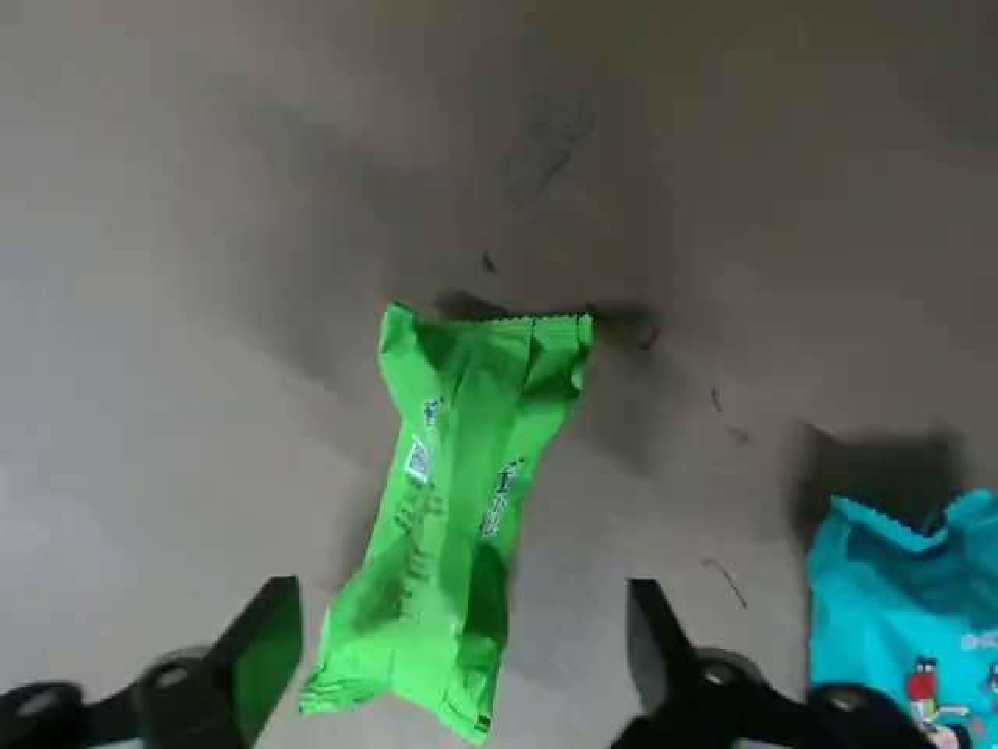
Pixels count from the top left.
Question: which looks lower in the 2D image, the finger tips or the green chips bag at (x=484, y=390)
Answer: The finger tips.

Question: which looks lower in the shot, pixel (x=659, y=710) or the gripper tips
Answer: Pixel (x=659, y=710).

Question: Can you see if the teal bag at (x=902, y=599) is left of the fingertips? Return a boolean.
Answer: False

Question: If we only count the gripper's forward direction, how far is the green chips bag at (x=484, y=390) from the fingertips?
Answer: Approx. 0.4 inches.

